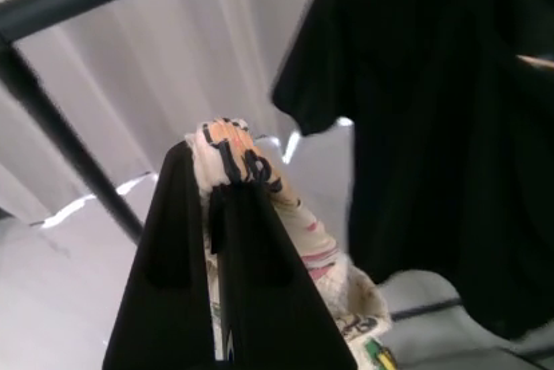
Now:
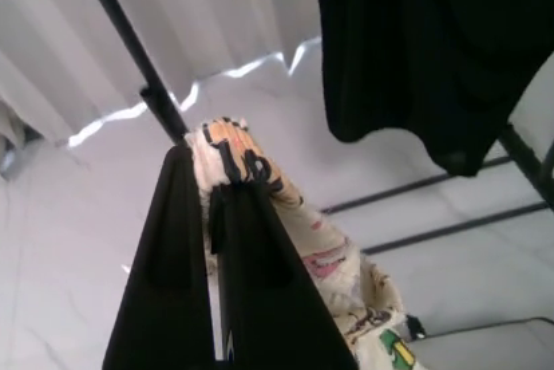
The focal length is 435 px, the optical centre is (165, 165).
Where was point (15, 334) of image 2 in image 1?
out of view
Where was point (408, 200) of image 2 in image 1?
[419, 320]
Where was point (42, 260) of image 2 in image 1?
[11, 366]
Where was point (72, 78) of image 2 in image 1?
[50, 159]
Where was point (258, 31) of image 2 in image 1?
[252, 116]
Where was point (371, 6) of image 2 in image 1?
[419, 181]
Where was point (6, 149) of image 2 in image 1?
out of view
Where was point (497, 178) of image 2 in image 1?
hidden
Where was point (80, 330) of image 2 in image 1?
out of view
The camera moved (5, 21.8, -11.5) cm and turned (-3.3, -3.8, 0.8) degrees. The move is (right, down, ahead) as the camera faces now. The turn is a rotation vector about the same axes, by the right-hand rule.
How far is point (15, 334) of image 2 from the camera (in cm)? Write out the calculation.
Match in image 1: out of view, so can't triangulate
Depth ≈ 140.8 cm
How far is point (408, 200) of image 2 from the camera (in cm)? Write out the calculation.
Match in image 1: (419, 320)
Lens distortion: small
Corrected for the turn = (419, 320) rotated by (3.3, 3.8, -0.8) degrees = (456, 294)
Disparity in y = 294 − 200 = 94 px
Pixels from centre = 294 − 165 = 129 px
Depth = (focal length × move down − pixels from centre × move ahead) ÷ disparity = (435 × 21.8 − 129 × (-11.5)) ÷ 94 = (9483 − (-1483.5)) ÷ 94 = 10966.5 ÷ 94 = 116.7 cm
